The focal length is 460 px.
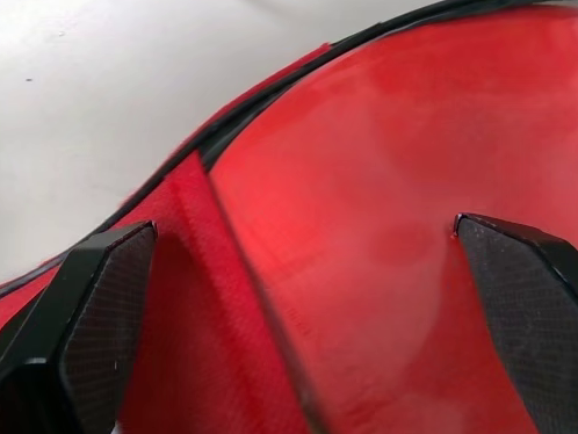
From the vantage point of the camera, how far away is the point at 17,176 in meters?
0.123

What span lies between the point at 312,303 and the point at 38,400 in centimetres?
5.4

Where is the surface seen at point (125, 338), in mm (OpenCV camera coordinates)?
(-28, 21, 79)

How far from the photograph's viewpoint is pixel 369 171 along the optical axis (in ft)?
0.352

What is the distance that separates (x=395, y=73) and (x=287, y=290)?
0.061 metres

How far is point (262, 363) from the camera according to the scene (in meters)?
0.091

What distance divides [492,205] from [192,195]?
68 millimetres

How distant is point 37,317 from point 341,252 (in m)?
0.062

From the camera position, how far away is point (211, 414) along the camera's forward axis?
87 millimetres

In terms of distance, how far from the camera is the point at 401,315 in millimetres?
98

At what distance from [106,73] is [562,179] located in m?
0.124

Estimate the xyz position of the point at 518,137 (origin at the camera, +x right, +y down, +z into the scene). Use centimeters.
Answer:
(5.4, -1.9, 11.0)

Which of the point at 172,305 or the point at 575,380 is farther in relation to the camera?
the point at 172,305

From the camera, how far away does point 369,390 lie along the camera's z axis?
0.297 feet

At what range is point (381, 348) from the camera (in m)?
0.095

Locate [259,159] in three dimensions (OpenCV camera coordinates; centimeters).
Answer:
(-0.7, -1.4, 10.9)

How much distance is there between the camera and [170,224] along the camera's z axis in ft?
0.344

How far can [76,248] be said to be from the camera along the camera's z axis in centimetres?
7.6

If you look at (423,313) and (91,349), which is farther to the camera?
(423,313)

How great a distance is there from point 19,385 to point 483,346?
0.267 feet

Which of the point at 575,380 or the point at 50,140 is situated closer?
the point at 575,380
